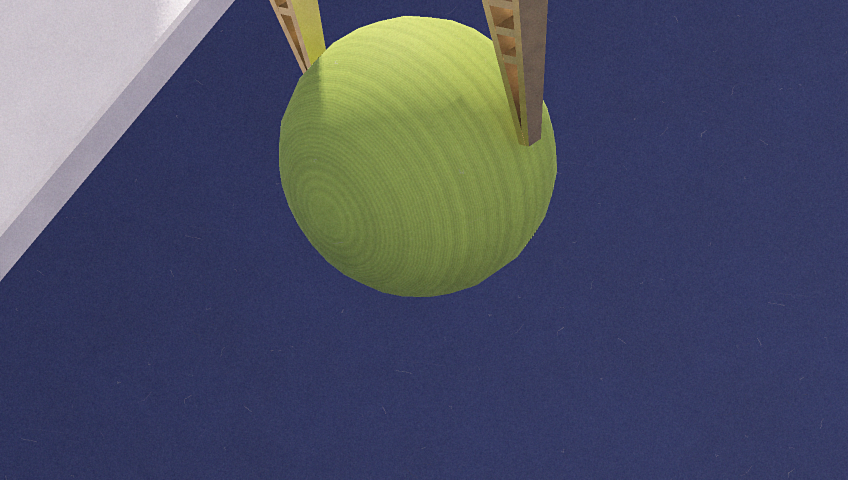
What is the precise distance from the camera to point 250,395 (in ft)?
5.236

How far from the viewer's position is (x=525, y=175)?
2.160 ft

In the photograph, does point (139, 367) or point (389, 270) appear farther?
point (139, 367)

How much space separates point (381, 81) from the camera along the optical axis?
651 mm

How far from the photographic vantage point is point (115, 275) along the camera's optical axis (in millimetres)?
1641

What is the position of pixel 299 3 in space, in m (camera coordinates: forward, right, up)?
(0.695, -0.037, 0.071)

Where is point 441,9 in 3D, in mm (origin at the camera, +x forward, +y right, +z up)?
(1719, 13, 171)

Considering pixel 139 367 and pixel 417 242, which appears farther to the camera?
pixel 139 367

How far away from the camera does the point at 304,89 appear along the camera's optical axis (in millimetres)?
668

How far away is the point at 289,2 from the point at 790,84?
1.029 metres

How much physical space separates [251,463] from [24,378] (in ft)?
0.571

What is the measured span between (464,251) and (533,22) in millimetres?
72

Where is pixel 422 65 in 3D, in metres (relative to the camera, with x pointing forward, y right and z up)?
(0.652, 0.000, 0.049)

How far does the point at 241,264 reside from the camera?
1639mm

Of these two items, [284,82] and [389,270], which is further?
[284,82]

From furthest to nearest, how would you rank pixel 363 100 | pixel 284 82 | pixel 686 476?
1. pixel 284 82
2. pixel 686 476
3. pixel 363 100

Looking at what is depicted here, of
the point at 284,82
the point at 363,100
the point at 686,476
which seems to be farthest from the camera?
the point at 284,82

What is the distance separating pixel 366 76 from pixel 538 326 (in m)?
0.963

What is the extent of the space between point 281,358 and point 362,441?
0.085 meters

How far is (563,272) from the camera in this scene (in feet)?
5.322

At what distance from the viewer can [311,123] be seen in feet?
2.163

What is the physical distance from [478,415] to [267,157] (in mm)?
253

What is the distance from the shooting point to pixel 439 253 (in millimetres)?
656
